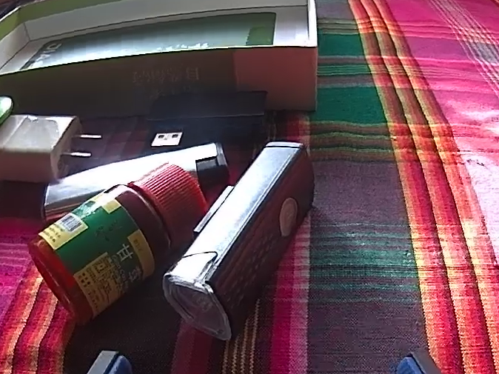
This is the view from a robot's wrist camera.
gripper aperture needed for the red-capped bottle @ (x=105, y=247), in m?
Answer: Close to 0.030 m.
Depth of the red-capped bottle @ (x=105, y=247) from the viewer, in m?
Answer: It's 0.128 m away.
